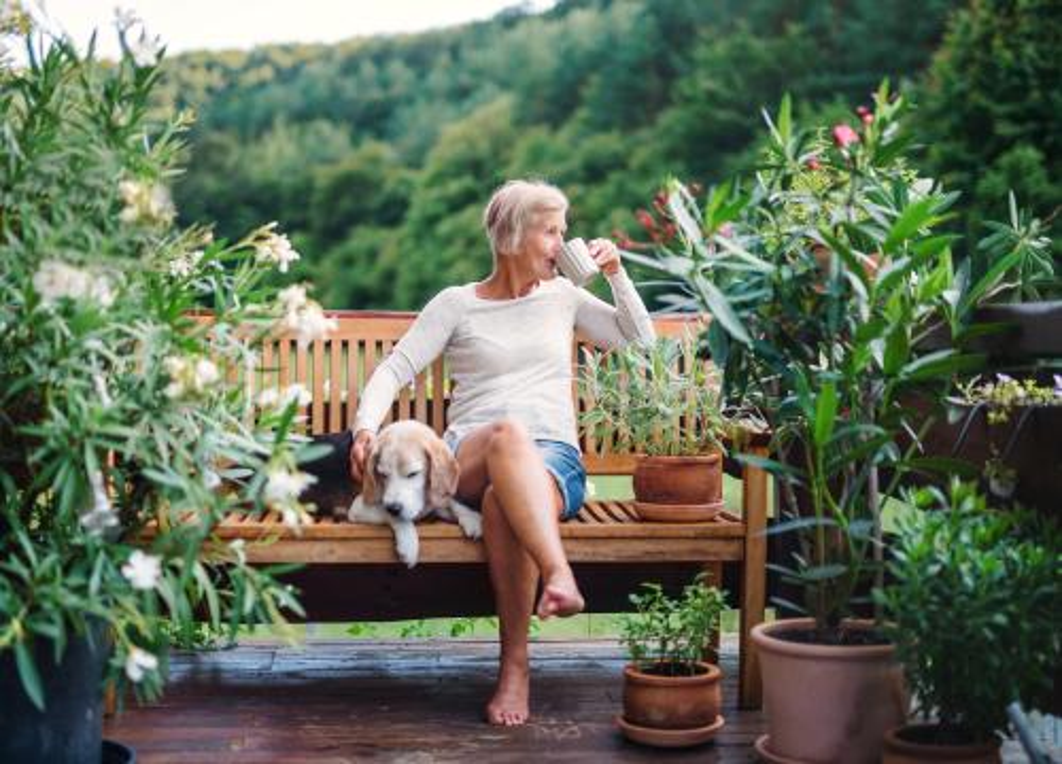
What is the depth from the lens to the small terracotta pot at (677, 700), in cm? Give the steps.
Opposite edges: (622, 697), (721, 696)
Real span parallel to the image plane ≈ 22.4 cm
Span in the image = sqrt((721 - 622)^2 + (697 - 696)^2) = 99 px
Focal length ≈ 1410 px
Distance from the camera = focal length * real span / span in the image = 1410 * 22.4 / 99 = 319.0 cm
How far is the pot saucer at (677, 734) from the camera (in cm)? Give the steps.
Opposite edges: (617, 726), (724, 725)
Real span parallel to the image plane ≈ 24.0 cm
Span in the image = sqrt((724 - 617)^2 + (726 - 725)^2) = 107 px
Distance from the camera = focal length * real span / span in the image = 1410 * 24.0 / 107 = 316.3 cm
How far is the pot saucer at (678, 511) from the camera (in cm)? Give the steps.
Opposite edges: (634, 512), (721, 512)
Real span parallel to the image plane ≈ 22.3 cm
Span in the image = 721 - 634 = 87 px
Distance from the camera = focal length * real span / span in the image = 1410 * 22.3 / 87 = 361.4 cm
